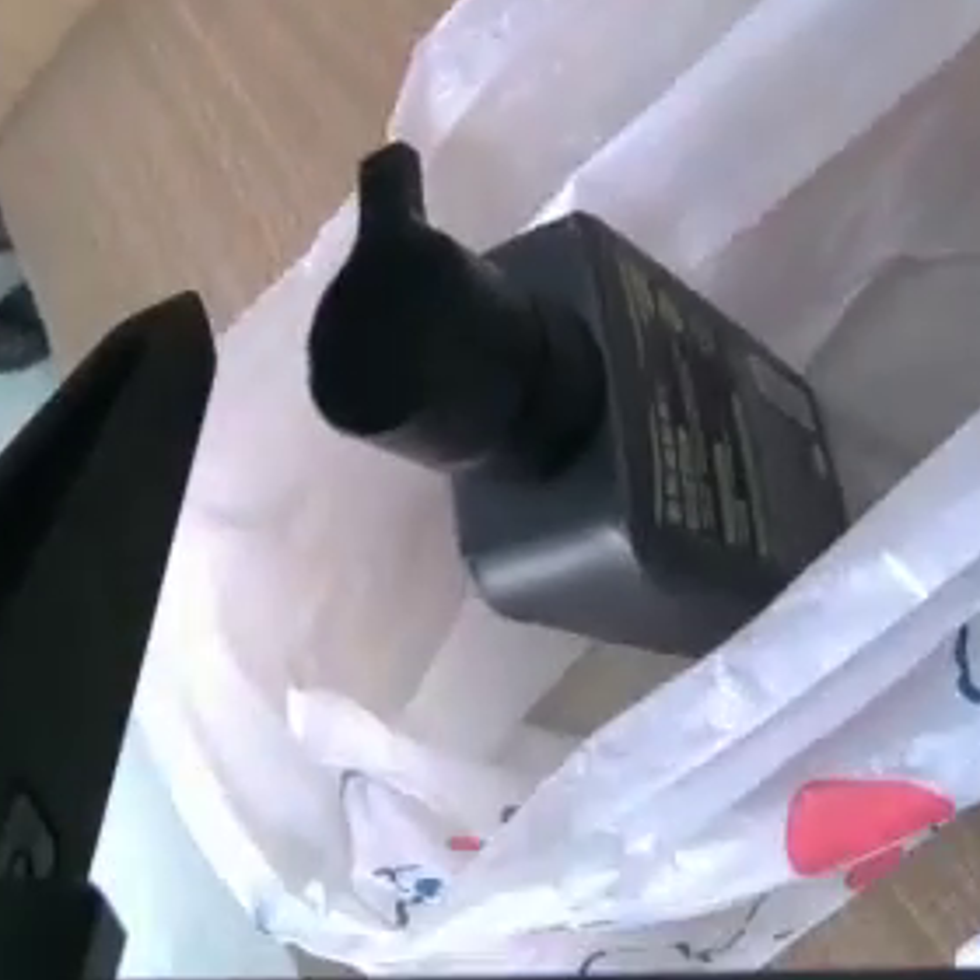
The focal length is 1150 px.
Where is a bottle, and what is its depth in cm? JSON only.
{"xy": [530, 365], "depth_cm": 17.8}
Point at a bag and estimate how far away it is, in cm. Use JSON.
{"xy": [901, 36], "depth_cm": 23.9}
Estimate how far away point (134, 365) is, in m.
0.105
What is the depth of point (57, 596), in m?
0.088
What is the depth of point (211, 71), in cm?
45.2
